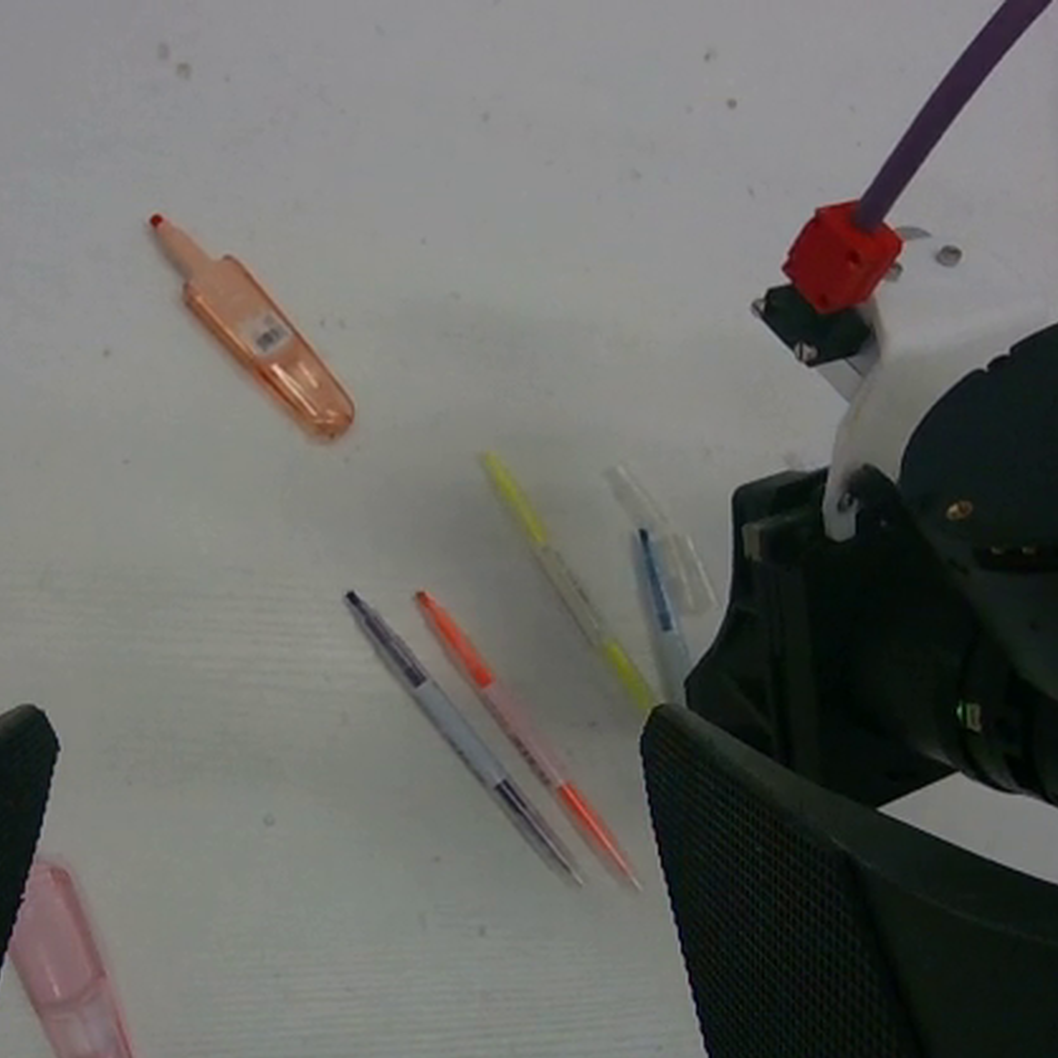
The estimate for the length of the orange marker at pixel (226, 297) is 4.4 inches.
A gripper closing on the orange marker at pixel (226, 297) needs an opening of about 1.0 inches.
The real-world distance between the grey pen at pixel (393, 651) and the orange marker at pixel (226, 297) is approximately 6.0 inches.
